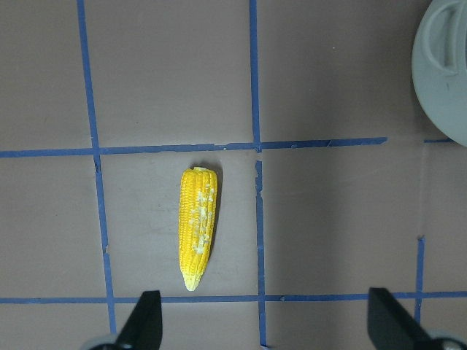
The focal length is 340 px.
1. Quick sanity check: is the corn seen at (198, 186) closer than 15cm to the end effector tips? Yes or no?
no
